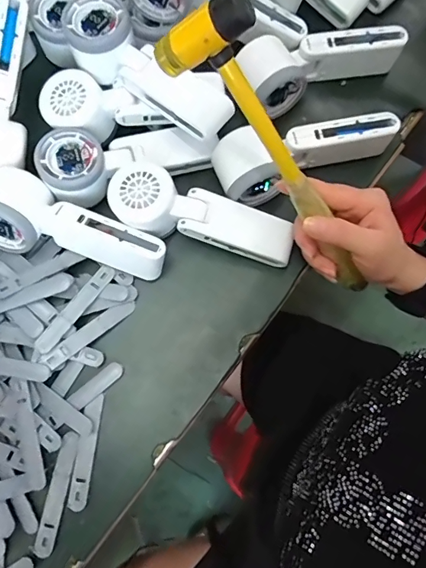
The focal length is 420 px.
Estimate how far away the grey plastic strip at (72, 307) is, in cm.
37.7
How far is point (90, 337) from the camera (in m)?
0.373
